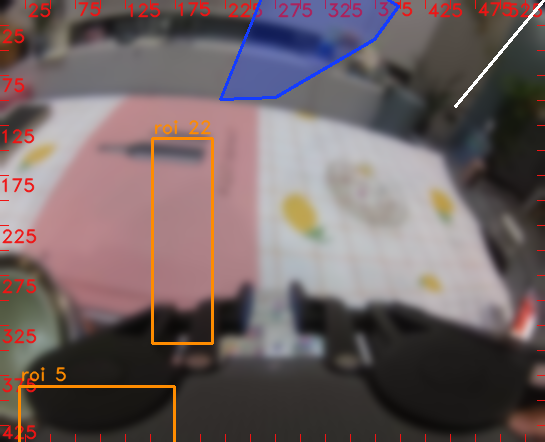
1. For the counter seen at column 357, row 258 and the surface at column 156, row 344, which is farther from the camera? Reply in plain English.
Measured from the camera, the farther of the counter seen at column 357, row 258 and the surface at column 156, row 344 is the counter seen at column 357, row 258.
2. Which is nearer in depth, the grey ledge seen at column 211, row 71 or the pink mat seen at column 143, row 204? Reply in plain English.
Between the pink mat seen at column 143, row 204 and the grey ledge seen at column 211, row 71, the nearer to the camera turns out to be the pink mat.
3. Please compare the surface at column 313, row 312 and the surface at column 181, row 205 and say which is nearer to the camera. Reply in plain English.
Comparing the surface at column 313, row 312 with the surface at column 181, row 205, the nearer to the camera is the surface at column 313, row 312.
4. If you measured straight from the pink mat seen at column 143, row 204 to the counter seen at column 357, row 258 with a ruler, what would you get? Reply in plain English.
The 3D distance between the pink mat seen at column 143, row 204 and the counter seen at column 357, row 258 comes to 267 mm.
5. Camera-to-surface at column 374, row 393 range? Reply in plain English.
Looking through the camera, the surface at column 374, row 393 is about 46 mm away.
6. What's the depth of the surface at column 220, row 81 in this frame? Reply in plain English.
Judging by eye, the surface at column 220, row 81 is 1238 mm from the camera.
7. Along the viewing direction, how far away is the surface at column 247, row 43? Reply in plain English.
The surface at column 247, row 43 is at a depth of 1273 mm.
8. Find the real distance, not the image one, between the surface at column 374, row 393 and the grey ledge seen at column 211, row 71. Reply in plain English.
The grey ledge seen at column 211, row 71 lies at a distance from the surface at column 374, row 393 of about 1494 mm.
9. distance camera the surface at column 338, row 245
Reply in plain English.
The range from the camera to the surface at column 338, row 245 is 307 mm.
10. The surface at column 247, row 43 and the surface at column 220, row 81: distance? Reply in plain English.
Going straight from the surface at column 247, row 43 to the surface at column 220, row 81 covers 351 mm.
